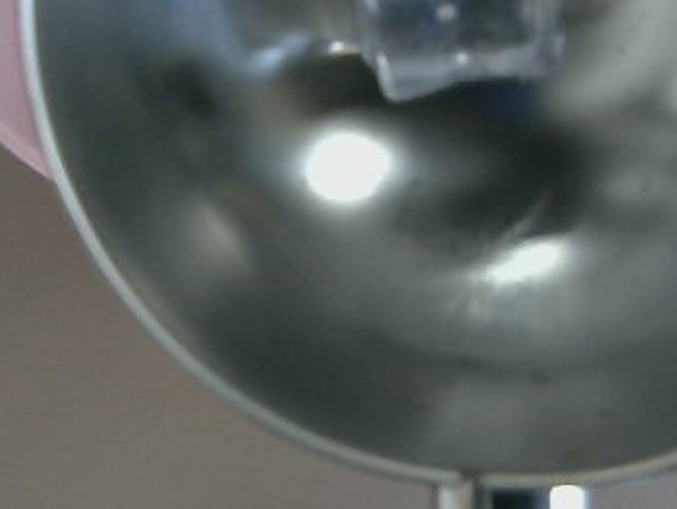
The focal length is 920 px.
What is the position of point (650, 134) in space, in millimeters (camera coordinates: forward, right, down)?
(108, 38, -14)

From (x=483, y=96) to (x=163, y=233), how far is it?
4.1 centimetres

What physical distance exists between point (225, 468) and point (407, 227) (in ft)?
0.749

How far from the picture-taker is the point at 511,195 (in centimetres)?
11.0

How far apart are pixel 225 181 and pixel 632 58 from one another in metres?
0.051

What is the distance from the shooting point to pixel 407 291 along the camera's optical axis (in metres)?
0.108

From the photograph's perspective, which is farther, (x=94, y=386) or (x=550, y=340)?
(x=94, y=386)

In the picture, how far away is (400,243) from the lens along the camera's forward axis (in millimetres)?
109

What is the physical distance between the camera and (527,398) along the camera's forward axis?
10.0 cm

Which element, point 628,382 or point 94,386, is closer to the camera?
point 628,382

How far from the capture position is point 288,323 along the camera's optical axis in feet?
0.338

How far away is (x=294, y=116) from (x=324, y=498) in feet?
0.772

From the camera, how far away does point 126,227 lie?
3.85 inches

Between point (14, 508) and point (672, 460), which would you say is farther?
point (14, 508)

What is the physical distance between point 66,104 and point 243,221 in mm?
23

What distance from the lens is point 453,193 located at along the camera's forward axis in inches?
4.33

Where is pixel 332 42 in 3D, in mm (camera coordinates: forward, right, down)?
(111, -1, -26)

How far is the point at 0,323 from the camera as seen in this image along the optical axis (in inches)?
12.21

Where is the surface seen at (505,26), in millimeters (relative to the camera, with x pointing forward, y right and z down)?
(110, 20, -28)

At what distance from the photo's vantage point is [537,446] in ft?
0.317
